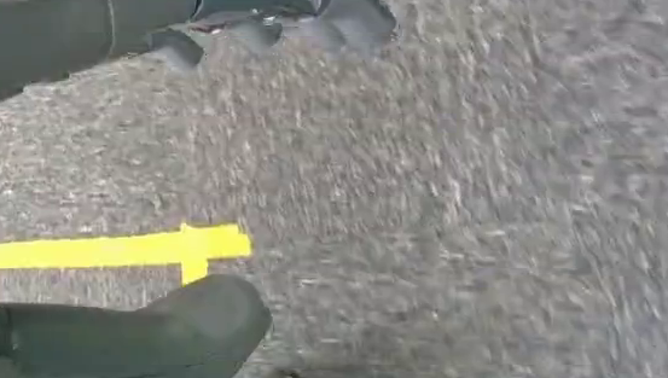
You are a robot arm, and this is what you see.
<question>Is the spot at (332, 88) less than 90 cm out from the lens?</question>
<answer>Yep</answer>
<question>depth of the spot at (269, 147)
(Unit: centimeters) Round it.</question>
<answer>The depth is 54 cm.</answer>
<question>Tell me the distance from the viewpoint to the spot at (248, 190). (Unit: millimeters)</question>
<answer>555 mm from the camera.</answer>
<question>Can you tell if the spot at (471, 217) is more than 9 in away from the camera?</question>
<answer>Yep</answer>
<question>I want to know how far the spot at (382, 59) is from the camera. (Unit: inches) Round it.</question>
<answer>Approximately 19 in.</answer>
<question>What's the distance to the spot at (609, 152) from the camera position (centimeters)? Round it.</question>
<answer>It's 42 cm away.</answer>
